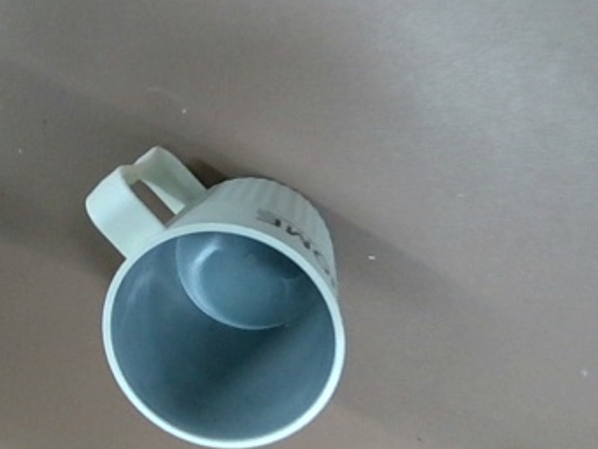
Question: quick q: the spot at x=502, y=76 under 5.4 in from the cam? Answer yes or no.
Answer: no

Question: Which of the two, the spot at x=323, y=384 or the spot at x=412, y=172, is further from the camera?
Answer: The spot at x=412, y=172, by depth.

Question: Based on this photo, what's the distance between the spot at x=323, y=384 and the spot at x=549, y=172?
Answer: Just about 5.9 in.

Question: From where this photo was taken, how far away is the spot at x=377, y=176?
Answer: It's 12.0 in away.

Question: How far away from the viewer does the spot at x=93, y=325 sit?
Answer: 13.1 in.

